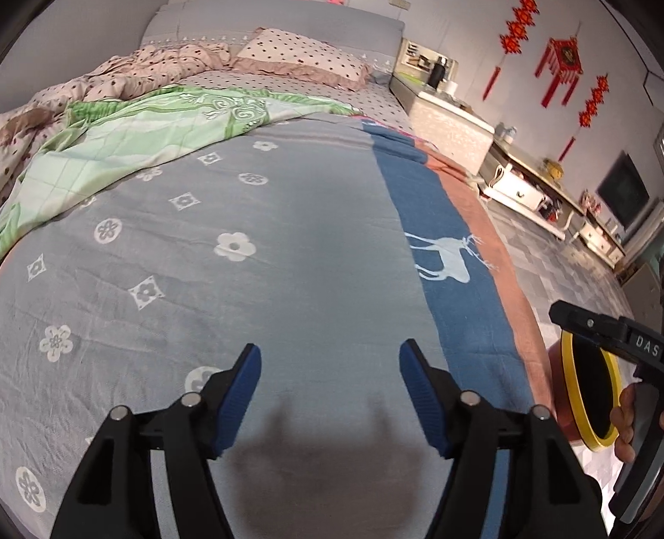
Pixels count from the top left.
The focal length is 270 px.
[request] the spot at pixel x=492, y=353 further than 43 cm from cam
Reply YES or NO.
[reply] NO
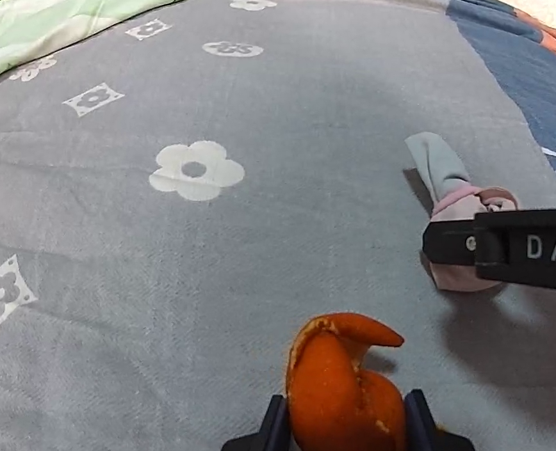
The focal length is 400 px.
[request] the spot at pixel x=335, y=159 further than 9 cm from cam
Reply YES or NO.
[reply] YES
